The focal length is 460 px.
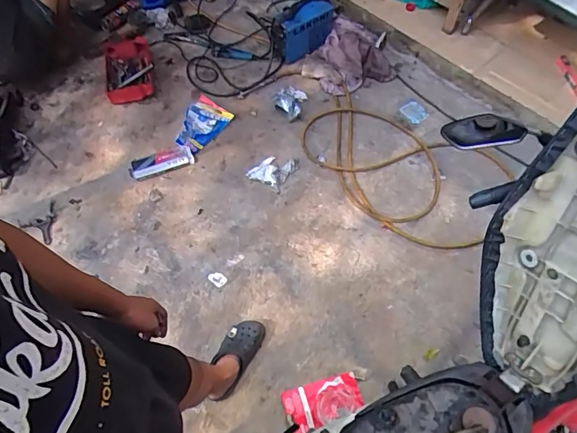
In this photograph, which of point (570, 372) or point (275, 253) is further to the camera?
point (275, 253)

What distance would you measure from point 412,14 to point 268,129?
1.10 meters

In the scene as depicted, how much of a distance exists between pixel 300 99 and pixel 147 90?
2.433 ft

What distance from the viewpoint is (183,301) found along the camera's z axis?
1.69m

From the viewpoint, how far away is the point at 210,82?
2.35m

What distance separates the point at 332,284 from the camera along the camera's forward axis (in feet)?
5.62

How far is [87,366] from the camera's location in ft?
1.17

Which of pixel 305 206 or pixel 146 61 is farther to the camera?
pixel 146 61

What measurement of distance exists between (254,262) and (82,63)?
60.56 inches

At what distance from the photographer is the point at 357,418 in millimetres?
859

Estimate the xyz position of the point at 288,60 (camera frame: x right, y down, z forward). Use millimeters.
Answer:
(-2, -829, 2441)

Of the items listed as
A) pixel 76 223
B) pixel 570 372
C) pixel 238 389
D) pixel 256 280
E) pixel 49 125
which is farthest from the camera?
pixel 49 125

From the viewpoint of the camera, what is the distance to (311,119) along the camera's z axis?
220.7 centimetres

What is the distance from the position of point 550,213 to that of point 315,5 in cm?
189.8

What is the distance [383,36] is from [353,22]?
0.23 m

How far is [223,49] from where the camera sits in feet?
8.22

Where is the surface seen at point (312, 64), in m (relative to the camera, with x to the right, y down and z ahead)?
(0.125, -0.774, 2.339)

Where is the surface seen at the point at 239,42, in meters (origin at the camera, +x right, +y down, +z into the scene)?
(-0.267, -0.941, 2.489)

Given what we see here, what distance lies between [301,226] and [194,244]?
0.43m

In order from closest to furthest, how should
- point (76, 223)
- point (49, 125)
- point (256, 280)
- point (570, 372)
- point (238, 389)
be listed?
point (570, 372)
point (238, 389)
point (256, 280)
point (76, 223)
point (49, 125)

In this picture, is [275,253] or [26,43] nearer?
[275,253]

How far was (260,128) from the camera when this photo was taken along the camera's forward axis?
6.988ft

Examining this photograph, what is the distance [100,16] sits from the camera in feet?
8.39
